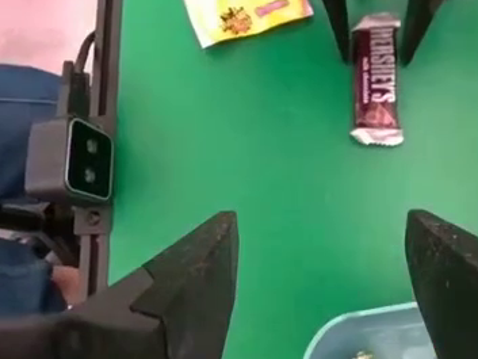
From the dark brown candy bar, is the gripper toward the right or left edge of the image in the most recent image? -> left
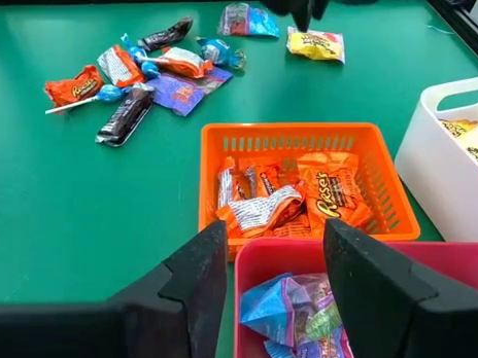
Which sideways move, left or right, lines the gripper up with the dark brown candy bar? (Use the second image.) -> left
